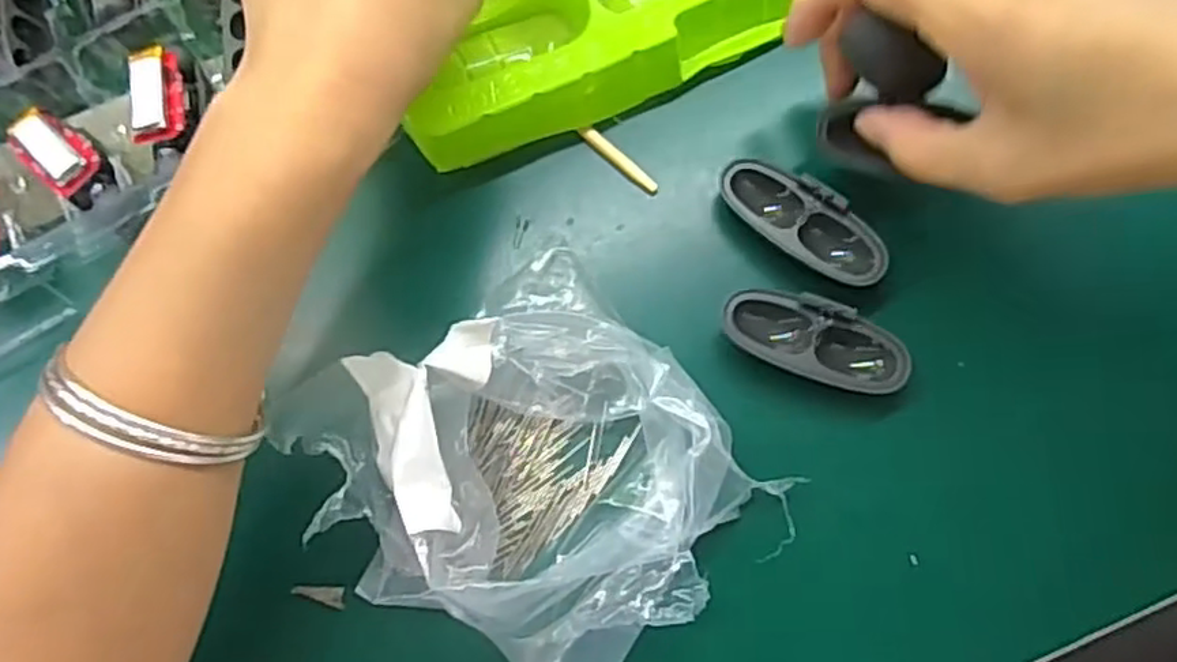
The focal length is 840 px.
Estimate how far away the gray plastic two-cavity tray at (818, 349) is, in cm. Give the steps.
Endpoints: (723, 307), (912, 370)
Real size ≈ 7.3 cm
Apparent size = √((912 − 723)² + (370 − 307)²) = 199 px
Depth = focal length × real size ÷ apparent size = 840 × 7.3 ÷ 199 = 30.8 cm
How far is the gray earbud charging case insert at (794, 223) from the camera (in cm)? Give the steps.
Endpoints: (724, 167), (886, 274)
Real size ≈ 7.2 cm
Apparent size = √((886 − 724)² + (274 − 167)²) = 194 px
Depth = focal length × real size ÷ apparent size = 840 × 7.2 ÷ 194 = 31.2 cm
